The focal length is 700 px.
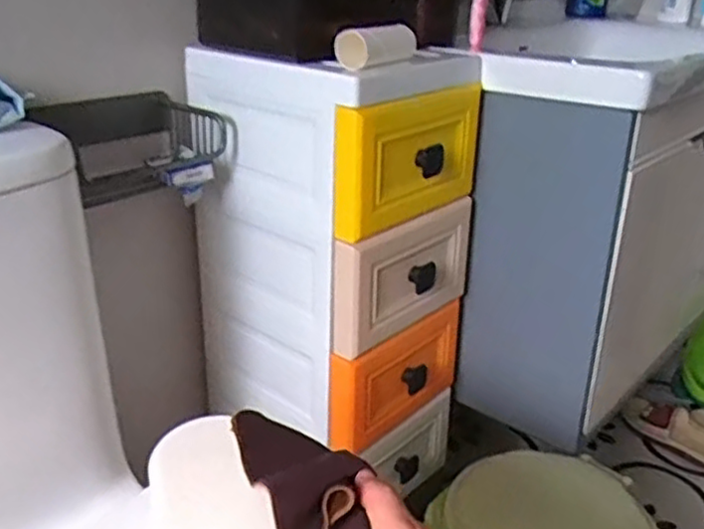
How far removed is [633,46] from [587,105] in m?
0.718

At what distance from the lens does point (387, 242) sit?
795 mm

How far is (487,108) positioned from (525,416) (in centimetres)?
44.5

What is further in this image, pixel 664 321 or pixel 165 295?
pixel 664 321

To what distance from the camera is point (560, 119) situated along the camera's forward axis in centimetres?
81.8

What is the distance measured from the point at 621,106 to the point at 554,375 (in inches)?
14.96

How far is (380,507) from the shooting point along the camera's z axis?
1.445ft

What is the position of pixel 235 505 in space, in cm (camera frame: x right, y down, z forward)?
(-7.7, 16.0, 46.5)

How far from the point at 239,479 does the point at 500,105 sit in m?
0.569

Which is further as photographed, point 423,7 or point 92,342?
point 423,7

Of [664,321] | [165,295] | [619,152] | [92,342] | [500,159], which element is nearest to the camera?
[92,342]

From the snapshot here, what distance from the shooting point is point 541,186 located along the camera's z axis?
2.781 ft

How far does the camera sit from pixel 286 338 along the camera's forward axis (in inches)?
35.35

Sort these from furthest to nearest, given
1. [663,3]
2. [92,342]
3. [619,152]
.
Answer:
[663,3] > [619,152] > [92,342]

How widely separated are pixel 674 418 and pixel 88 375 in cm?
118.9

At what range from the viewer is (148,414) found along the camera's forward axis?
998 millimetres

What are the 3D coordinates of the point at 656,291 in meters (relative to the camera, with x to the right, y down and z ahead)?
(0.680, 0.061, 1.566)

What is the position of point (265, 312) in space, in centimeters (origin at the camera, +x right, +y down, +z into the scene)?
(-11.2, 6.3, 91.5)

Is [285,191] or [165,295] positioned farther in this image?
[165,295]

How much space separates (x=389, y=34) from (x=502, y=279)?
361mm

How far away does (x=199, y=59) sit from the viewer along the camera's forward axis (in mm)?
842

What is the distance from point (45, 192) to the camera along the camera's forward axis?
0.603 meters

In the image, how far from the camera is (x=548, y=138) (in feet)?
2.731
